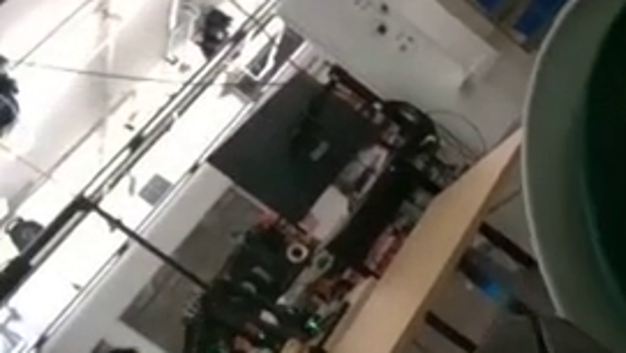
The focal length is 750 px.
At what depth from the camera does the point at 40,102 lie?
14.354 ft

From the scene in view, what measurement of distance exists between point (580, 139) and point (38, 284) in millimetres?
3233

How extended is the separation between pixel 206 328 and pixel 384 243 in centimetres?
74.4

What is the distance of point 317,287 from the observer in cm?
297.0

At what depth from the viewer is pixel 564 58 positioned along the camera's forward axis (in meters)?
0.32

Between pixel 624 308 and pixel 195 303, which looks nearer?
pixel 624 308

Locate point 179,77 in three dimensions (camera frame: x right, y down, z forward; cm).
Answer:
(-74.9, -57.4, 465.8)

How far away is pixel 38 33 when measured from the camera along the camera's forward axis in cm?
421.3

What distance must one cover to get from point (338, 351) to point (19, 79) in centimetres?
268.6

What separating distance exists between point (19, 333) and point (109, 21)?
2.02m

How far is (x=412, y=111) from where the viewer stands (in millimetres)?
3064

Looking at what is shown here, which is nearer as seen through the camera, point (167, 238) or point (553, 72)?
point (553, 72)

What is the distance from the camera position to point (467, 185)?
2.24 metres

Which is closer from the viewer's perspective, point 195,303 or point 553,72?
point 553,72

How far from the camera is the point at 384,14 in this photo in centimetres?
465.2

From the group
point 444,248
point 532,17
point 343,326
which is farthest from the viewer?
point 532,17

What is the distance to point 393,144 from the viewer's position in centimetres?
297.6

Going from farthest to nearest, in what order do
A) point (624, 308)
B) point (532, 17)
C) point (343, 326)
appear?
point (532, 17), point (343, 326), point (624, 308)

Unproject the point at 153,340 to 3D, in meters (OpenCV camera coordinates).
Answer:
(-0.641, 0.683, 3.264)

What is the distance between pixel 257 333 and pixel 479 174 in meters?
1.10

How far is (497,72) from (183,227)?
2.30m

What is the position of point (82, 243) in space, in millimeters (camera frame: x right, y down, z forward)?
(-931, 284, 3346)

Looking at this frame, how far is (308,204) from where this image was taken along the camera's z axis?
298.4cm
